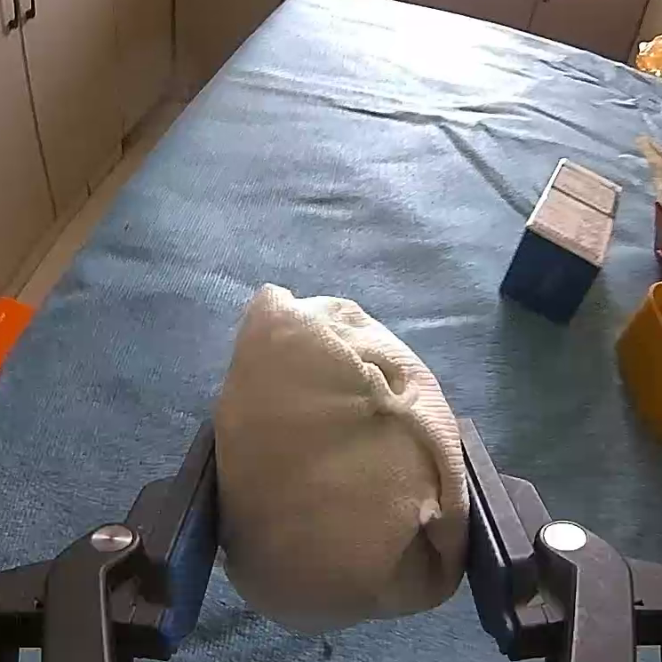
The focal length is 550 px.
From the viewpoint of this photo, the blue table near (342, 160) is 0.278 m away.
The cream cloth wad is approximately 0.044 m in width.
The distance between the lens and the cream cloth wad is 0.088 m.
